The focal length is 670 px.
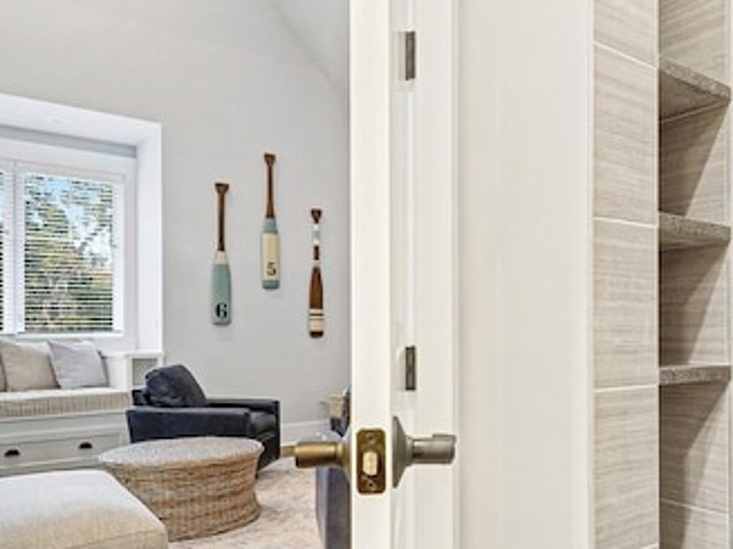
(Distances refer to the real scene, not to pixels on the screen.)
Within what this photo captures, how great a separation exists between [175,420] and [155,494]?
86 cm

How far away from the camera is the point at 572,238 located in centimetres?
114

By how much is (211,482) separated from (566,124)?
2.68 metres

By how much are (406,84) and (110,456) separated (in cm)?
289

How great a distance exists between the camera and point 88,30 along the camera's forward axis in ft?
17.4

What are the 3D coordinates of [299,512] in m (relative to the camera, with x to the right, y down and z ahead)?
(-0.34, 1.28, 3.57)

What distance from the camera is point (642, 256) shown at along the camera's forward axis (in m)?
1.18

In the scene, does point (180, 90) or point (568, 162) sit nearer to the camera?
point (568, 162)

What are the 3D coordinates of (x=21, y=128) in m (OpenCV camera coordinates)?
(-2.52, -1.05, 5.64)

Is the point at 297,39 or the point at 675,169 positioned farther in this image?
the point at 297,39

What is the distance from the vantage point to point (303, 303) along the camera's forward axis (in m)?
5.99

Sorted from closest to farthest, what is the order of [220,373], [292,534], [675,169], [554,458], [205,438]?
1. [554,458]
2. [675,169]
3. [292,534]
4. [205,438]
5. [220,373]

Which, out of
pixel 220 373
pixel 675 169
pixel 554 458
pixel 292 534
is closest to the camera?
pixel 554 458

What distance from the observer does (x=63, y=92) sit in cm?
518

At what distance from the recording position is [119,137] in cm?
581

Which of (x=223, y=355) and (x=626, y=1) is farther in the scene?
(x=223, y=355)

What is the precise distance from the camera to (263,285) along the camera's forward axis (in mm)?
5839

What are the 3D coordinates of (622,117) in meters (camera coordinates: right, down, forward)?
(0.47, -0.28, 1.18)

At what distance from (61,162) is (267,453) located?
9.72 feet

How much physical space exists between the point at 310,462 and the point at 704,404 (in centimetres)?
101

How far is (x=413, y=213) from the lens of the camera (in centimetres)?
123

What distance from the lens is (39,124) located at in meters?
5.55

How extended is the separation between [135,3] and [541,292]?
5.12 meters
